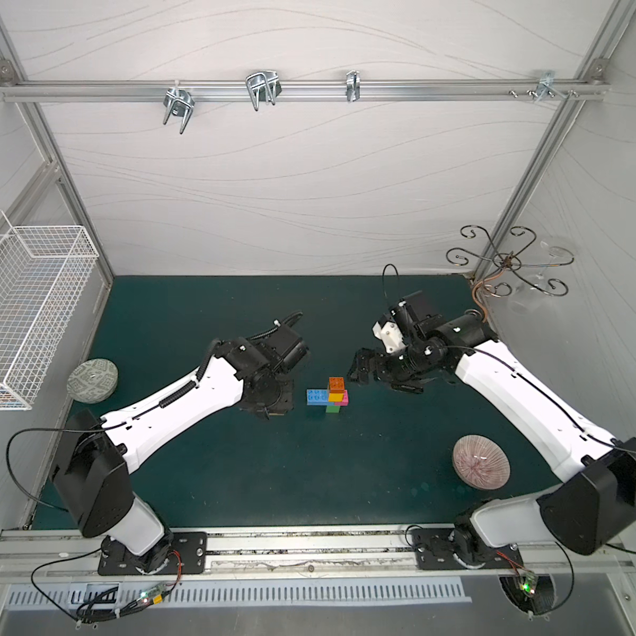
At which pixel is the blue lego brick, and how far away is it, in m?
(312, 397), 0.907 m
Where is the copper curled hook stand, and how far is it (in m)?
(514, 258), 0.830 m
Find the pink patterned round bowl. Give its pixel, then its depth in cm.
(479, 461), 85.0 cm
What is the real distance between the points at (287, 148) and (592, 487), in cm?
85.3
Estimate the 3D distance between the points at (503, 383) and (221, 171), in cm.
79.7
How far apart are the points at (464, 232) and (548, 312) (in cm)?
29.2
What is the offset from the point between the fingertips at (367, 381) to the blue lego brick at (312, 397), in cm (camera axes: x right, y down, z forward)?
-10.2, 5.7, 11.1
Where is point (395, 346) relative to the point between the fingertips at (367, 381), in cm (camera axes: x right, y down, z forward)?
3.7, -7.7, -7.0
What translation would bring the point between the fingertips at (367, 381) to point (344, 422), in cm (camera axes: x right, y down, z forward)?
-2.5, 12.2, 13.3
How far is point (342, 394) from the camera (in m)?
0.871
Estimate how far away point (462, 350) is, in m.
0.533
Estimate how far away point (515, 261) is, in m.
0.826
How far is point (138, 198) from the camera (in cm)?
104.3
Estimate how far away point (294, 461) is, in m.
0.876
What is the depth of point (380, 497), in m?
0.826
